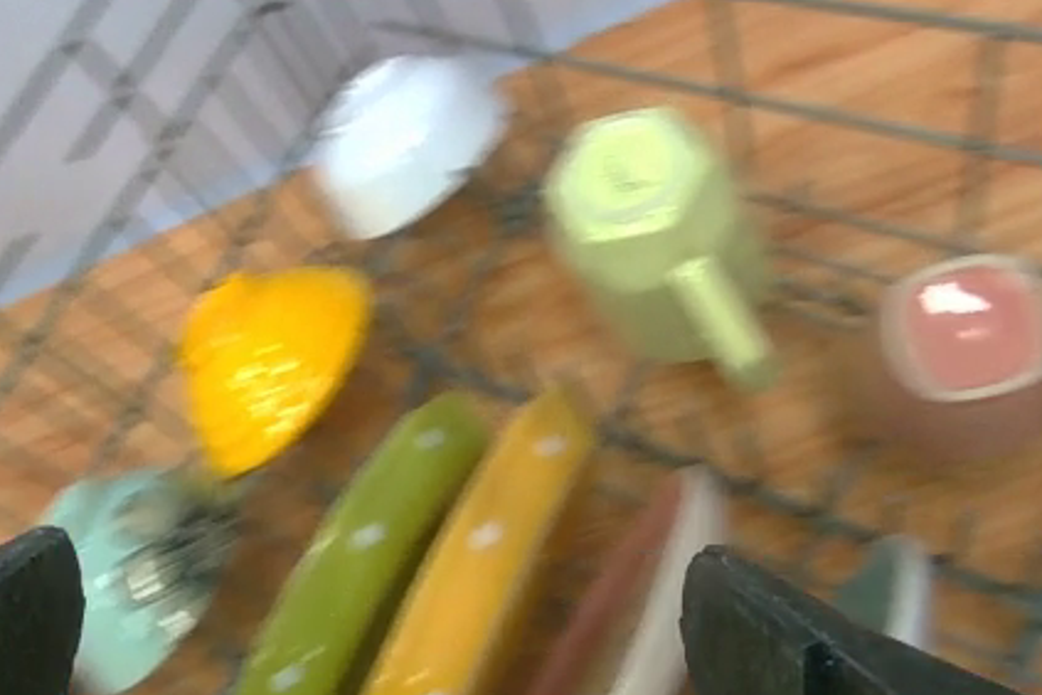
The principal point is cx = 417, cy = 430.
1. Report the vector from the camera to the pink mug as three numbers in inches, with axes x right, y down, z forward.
(7.5, -1.3, 13.9)
